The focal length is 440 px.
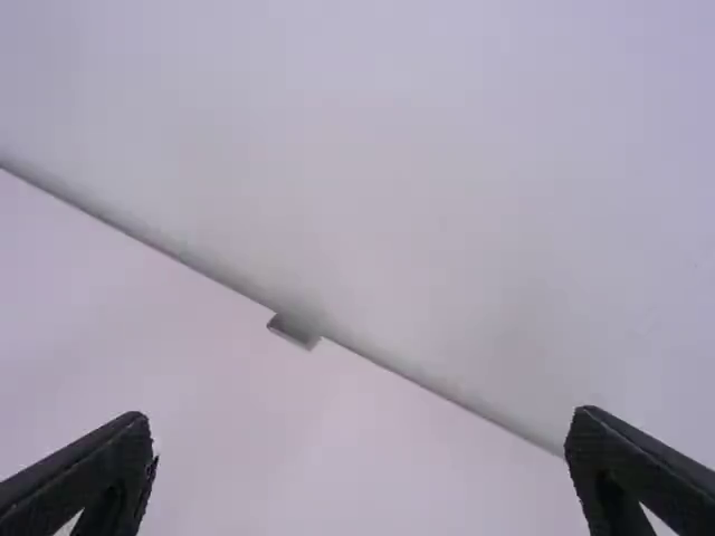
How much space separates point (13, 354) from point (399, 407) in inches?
16.03

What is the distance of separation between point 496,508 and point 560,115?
0.380 m

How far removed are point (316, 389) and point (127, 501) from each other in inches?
16.61

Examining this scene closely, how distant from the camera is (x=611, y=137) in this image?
0.336 m

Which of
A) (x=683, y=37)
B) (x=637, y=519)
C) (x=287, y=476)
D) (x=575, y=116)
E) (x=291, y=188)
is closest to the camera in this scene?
(x=637, y=519)

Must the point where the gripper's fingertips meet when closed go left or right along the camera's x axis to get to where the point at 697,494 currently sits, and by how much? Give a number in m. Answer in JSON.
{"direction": "right", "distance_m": 0.046}

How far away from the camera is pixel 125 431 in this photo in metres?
0.085

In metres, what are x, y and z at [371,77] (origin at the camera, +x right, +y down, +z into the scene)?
(0.011, -0.173, 0.386)

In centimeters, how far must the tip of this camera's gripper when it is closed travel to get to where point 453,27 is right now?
34.1

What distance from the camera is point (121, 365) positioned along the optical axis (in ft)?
1.498

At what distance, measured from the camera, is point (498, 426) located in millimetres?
544

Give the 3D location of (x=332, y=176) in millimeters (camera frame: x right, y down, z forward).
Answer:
(-28, -100, 457)

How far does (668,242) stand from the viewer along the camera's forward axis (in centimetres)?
35.9

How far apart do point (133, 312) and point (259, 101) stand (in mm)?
283

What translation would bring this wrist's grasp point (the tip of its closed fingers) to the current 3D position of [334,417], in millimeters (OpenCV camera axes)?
(-27, 122, 382)

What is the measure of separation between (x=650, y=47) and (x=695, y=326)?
24.3 centimetres

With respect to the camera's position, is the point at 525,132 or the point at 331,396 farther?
the point at 331,396

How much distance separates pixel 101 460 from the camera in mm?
77

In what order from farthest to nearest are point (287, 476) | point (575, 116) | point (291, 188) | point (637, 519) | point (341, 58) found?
point (291, 188) → point (287, 476) → point (341, 58) → point (575, 116) → point (637, 519)

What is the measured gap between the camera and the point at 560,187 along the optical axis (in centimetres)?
37.0

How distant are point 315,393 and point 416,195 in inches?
9.60

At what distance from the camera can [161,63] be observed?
18.39 inches

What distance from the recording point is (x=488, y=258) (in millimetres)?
433

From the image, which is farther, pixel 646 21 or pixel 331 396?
pixel 331 396

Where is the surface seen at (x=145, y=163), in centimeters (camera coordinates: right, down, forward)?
(-27.2, -14.0, 55.5)

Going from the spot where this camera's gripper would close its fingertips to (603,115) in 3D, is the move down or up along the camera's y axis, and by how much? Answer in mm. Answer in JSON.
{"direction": "up", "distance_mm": 155}

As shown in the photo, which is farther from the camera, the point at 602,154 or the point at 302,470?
the point at 302,470
